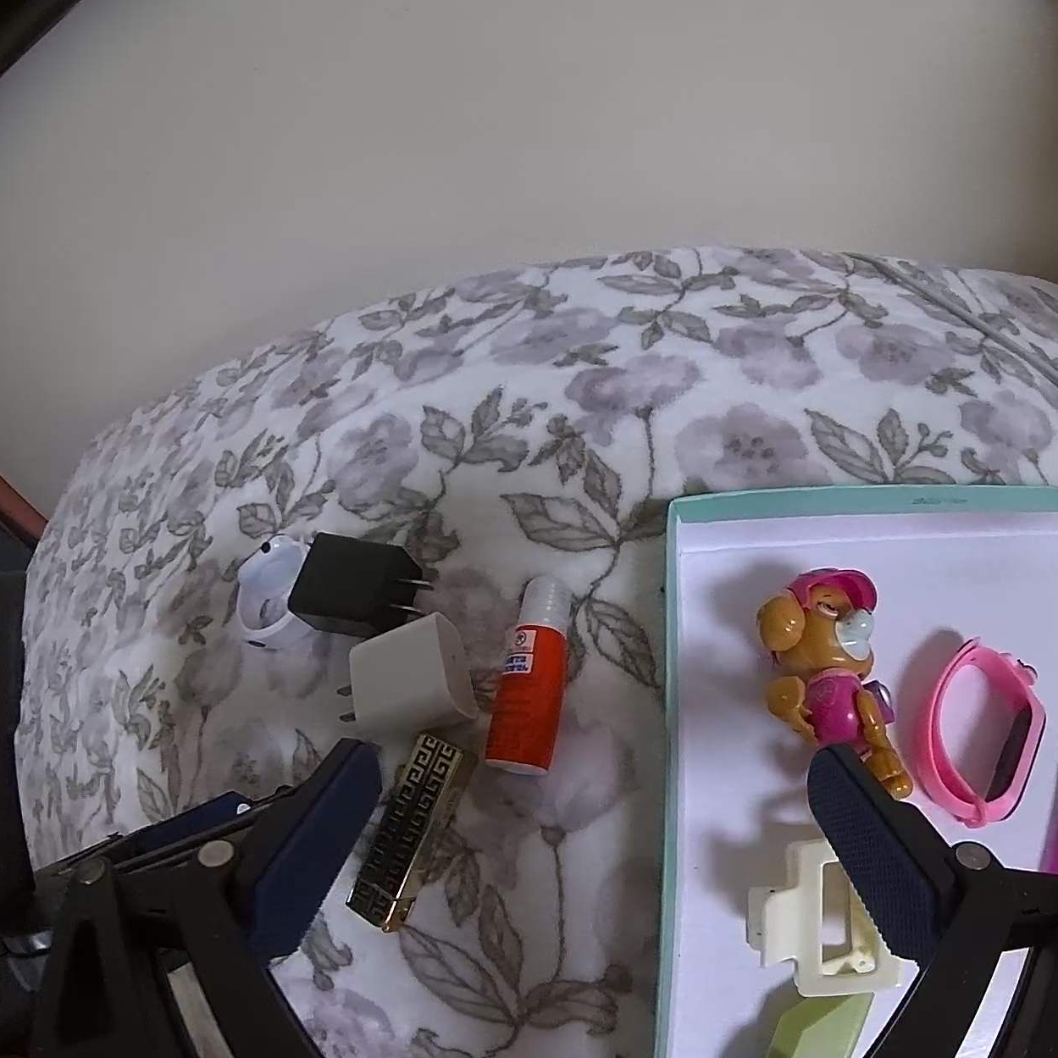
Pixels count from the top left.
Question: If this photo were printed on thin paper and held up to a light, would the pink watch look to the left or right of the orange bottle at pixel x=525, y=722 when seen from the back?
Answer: left

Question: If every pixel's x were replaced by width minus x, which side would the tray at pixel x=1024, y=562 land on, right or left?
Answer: left

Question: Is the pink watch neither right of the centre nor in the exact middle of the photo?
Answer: no

